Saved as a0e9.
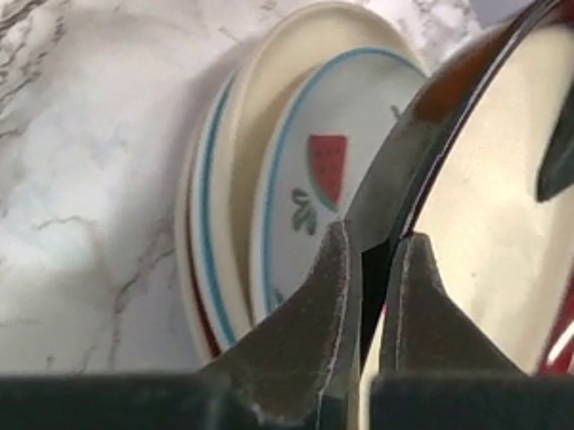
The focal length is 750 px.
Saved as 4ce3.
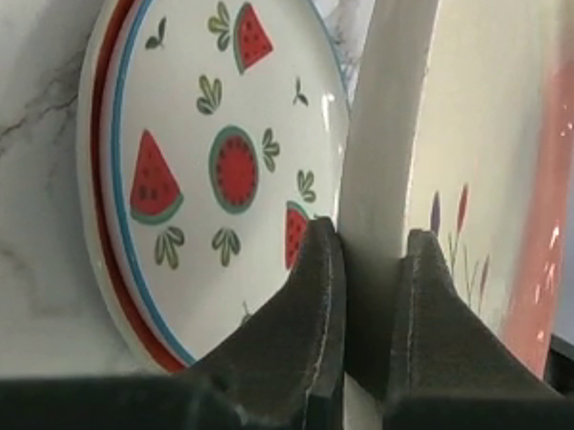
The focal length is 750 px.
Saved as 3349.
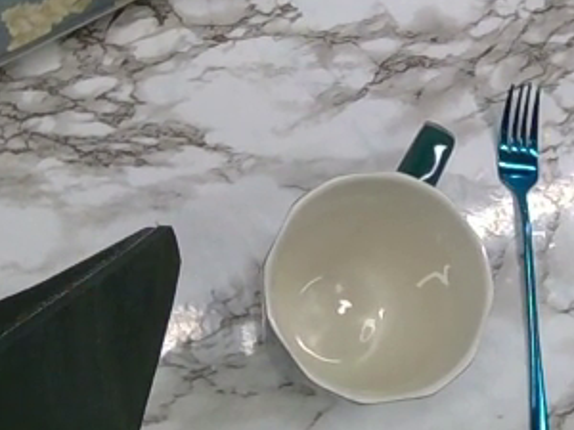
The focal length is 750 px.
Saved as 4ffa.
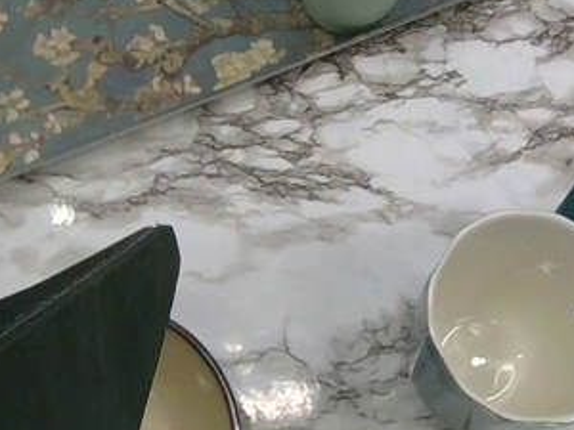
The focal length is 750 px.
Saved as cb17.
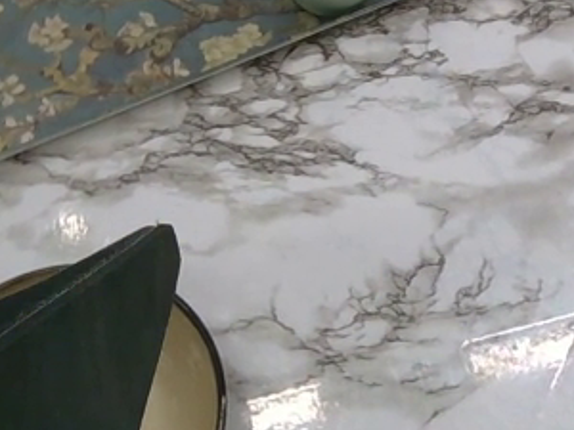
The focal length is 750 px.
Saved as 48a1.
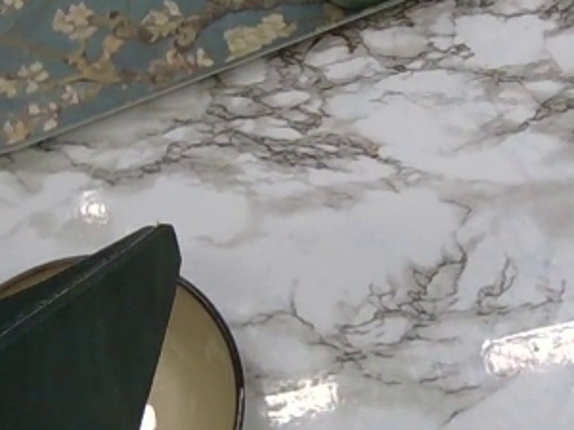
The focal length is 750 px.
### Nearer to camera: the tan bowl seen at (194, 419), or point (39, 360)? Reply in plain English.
Point (39, 360) is closest.

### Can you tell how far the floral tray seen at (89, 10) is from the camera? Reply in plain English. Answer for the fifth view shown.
47.2 centimetres from the camera.

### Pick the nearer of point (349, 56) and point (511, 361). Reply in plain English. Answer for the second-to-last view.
Point (511, 361) is closer.

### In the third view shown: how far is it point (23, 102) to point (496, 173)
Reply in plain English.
Best guess: 24.6 centimetres.

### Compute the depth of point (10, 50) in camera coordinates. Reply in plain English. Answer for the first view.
29.4 centimetres from the camera.

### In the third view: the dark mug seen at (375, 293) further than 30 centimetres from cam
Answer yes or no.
Yes.

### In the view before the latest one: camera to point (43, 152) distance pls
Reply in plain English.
That's 44.3 centimetres.

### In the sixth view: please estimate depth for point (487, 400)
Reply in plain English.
Depth: 37.2 centimetres.

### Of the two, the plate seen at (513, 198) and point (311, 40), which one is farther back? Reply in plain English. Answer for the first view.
I'd go with point (311, 40).

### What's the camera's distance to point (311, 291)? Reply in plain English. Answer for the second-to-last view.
40.5 centimetres from the camera.

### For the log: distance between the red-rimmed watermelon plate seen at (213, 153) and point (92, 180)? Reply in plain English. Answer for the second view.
8.4 centimetres or so.

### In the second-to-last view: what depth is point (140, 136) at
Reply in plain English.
Close to 44.4 centimetres.

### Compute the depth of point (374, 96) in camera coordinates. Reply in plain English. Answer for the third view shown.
40.9 centimetres, roughly.

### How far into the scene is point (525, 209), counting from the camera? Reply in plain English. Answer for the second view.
That's 26.3 centimetres.

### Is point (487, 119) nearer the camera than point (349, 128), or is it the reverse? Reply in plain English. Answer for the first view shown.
Point (487, 119) sits closer.

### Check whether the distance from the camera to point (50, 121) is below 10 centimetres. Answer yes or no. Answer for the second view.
No.

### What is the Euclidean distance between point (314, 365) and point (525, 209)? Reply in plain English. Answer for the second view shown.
They're about 19.8 centimetres apart.

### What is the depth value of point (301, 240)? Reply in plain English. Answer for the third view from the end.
It's about 41.0 centimetres away.

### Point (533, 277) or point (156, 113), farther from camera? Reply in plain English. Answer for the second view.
Farther: point (156, 113)

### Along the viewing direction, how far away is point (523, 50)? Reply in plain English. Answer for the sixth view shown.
It's about 44.4 centimetres away.

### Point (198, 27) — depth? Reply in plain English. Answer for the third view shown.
Point (198, 27) sits about 41.0 centimetres away.

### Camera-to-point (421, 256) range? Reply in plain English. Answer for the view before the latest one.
About 40.9 centimetres.

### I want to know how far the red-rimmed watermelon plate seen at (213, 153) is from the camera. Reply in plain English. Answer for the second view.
I'd estimate 34.8 centimetres.

